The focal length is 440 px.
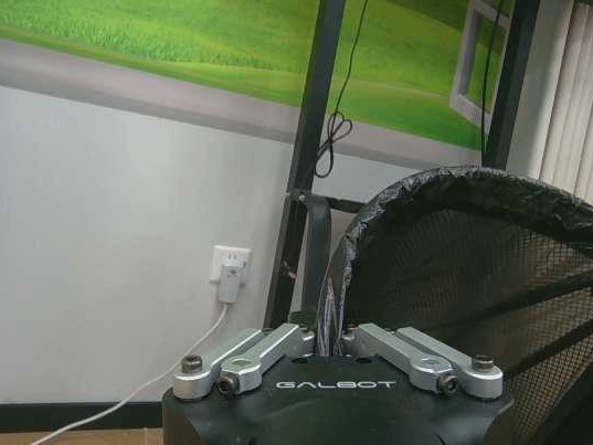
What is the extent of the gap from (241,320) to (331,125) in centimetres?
51.4

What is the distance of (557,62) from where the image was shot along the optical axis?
3.563 feet

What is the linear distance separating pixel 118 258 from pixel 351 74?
2.236 feet

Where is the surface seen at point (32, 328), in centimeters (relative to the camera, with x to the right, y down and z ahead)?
(-54.1, 21.7, 88.9)

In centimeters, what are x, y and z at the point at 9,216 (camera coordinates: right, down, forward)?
(-56.1, -1.1, 84.6)

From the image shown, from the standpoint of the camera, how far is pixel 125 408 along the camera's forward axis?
0.968 metres

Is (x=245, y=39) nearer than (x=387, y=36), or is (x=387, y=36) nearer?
(x=245, y=39)

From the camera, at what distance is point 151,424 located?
3.252 ft

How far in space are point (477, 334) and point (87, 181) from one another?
2.716 ft

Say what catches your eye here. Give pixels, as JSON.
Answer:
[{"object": "mesh wall", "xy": [476, 279]}]

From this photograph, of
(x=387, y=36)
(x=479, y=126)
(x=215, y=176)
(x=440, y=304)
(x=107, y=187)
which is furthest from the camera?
(x=479, y=126)

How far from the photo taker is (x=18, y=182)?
0.843 m

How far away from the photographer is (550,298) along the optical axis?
0.265 m

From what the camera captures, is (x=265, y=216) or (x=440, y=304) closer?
(x=440, y=304)

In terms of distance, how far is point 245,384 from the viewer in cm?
14.0

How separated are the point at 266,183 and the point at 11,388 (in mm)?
682

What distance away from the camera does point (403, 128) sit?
111.2cm

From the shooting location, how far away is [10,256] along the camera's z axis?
0.857m
